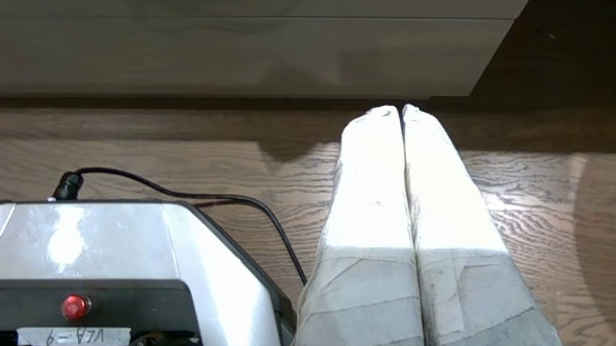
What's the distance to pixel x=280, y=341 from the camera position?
54.7cm
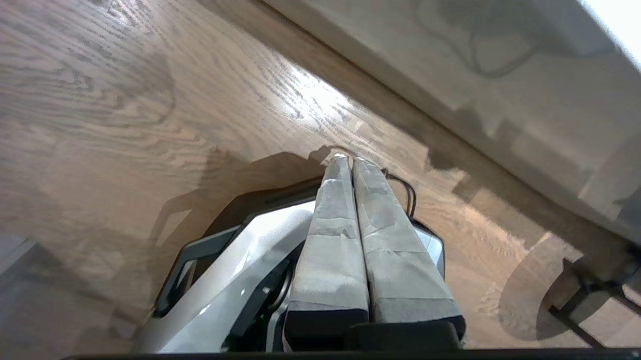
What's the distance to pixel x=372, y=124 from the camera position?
72.6cm
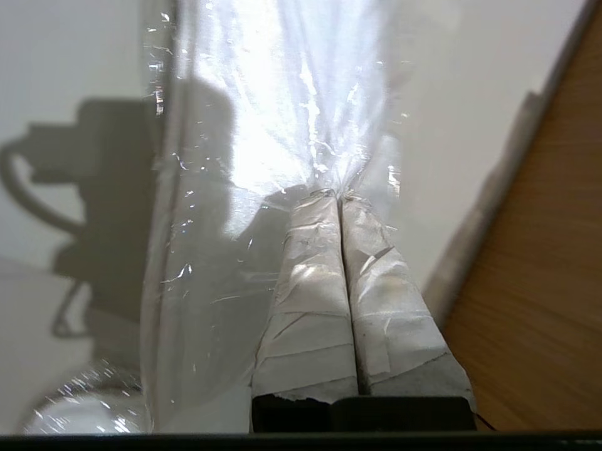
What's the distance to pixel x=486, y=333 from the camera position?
19.5cm
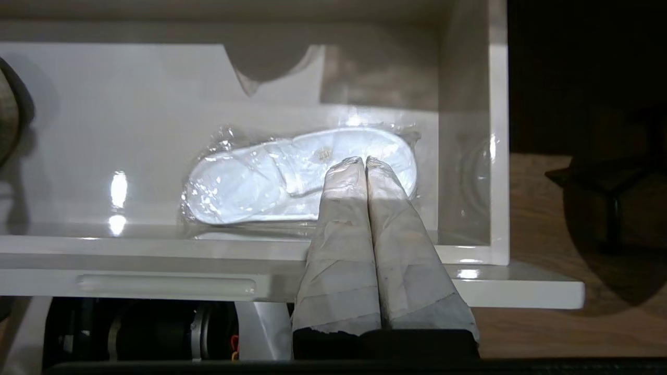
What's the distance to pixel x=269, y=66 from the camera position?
41.0cm
